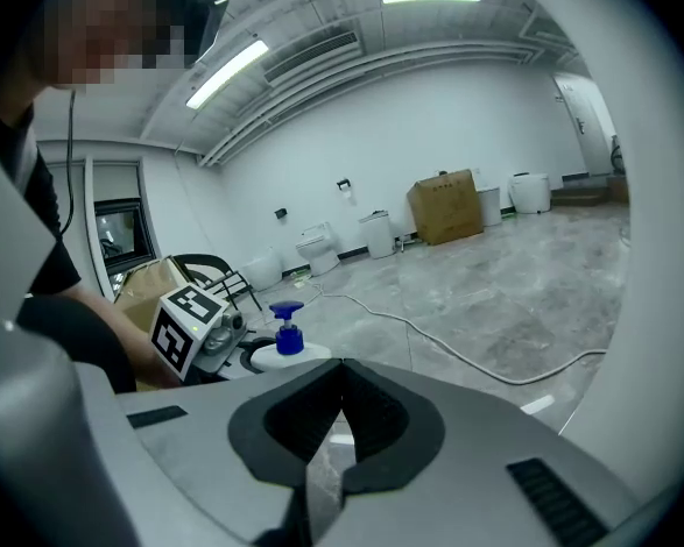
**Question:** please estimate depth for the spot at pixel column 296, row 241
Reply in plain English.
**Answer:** Its depth is about 3.0 m.

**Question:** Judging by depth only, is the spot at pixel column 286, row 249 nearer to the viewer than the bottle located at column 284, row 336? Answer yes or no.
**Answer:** no

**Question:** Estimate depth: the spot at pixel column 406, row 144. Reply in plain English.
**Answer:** Maybe 2.1 m.

